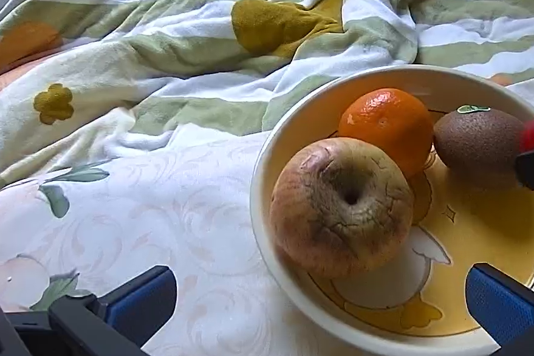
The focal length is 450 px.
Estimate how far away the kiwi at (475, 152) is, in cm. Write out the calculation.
Actual size: about 4.3 cm
Edges: (472, 183), (480, 110)
Apparent size = sqrt((480 - 472)^2 + (183 - 110)^2) = 73 px
Depth = focal length * actual size / apparent size = 450 * 4.3 / 73 = 26.5 cm
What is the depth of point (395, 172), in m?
0.22
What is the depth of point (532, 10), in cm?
68.9
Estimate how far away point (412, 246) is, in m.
0.25
